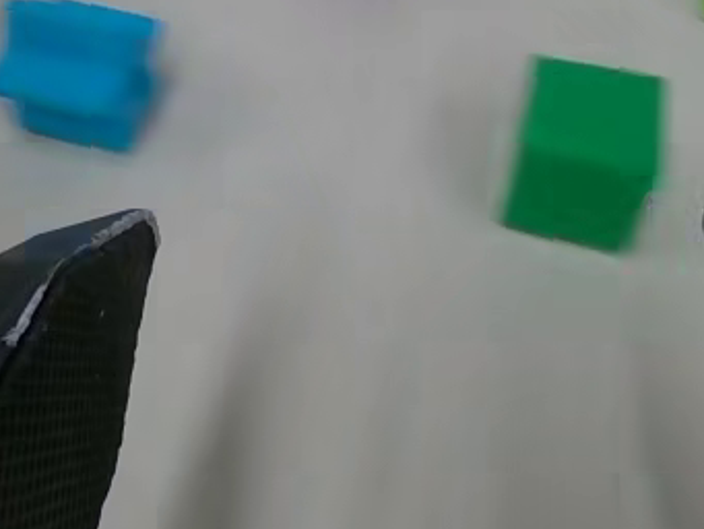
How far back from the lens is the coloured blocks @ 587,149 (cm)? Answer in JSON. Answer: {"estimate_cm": 15.8}
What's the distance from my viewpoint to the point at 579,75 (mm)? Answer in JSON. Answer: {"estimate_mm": 169}
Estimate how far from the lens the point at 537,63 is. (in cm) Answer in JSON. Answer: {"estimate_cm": 17.0}
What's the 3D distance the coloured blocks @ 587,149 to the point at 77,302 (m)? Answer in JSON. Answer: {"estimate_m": 0.111}
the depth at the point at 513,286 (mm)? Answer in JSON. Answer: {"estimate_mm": 174}
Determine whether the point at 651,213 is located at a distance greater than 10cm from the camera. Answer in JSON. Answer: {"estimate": true}
